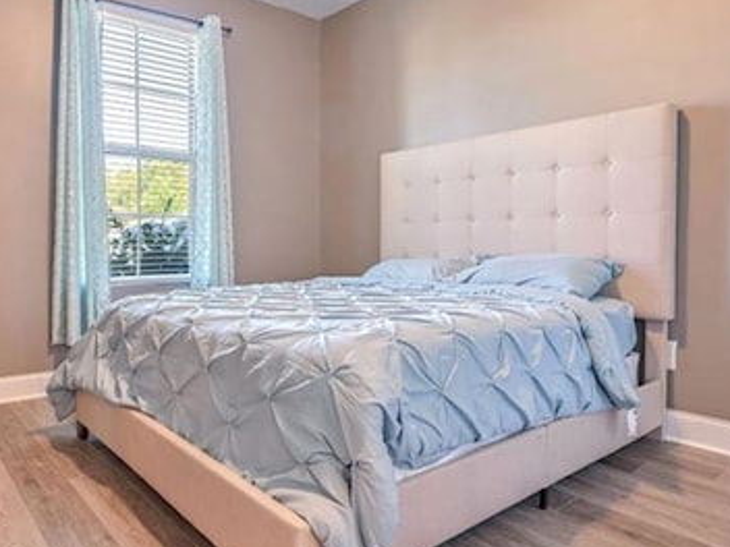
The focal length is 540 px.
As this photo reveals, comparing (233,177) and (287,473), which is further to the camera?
(233,177)

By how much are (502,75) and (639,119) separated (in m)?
0.85

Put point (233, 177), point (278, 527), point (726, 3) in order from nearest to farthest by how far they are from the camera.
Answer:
point (278, 527) < point (726, 3) < point (233, 177)

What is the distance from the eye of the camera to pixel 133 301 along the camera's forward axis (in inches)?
85.6

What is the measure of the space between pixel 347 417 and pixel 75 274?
230cm

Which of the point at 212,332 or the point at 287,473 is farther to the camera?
the point at 212,332

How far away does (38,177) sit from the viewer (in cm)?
280

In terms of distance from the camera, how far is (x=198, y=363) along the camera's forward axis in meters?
1.60

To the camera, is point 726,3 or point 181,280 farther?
point 181,280

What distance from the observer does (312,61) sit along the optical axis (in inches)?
168

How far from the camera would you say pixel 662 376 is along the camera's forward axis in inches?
109

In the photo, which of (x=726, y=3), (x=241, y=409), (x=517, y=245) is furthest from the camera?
(x=517, y=245)

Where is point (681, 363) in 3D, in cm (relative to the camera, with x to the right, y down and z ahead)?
(138, 40, 278)

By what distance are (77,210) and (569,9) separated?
114 inches

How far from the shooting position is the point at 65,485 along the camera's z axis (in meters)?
1.82

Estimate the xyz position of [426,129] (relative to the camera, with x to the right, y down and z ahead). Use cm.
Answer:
(37, -96, 367)

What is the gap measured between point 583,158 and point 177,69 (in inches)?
98.1

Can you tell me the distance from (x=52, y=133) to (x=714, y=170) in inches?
131

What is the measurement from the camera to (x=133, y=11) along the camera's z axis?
3.12 m

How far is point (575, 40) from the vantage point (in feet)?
9.91

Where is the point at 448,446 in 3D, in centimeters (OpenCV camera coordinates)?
(20, 45, 151)

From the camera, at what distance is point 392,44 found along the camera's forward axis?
383cm

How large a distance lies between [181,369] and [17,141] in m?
2.02
